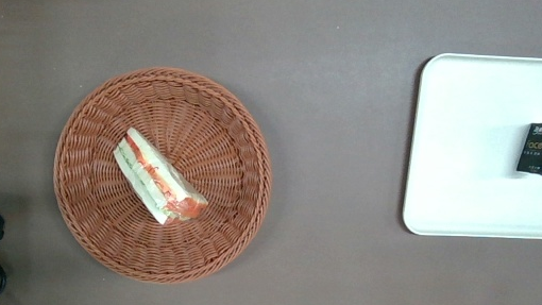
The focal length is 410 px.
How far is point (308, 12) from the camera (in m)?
0.573
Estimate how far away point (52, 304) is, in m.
0.644
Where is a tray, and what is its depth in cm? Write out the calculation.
Pixel: (479, 102)
Endpoints: (482, 236), (488, 57)
Apparent size = √((488 − 482)² + (236 − 57)²) = 179 px
Physical size ≈ 26.7 cm
Depth = focal length × physical size ÷ apparent size = 410 × 26.7 ÷ 179 = 61.2 cm
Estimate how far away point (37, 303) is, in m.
0.643
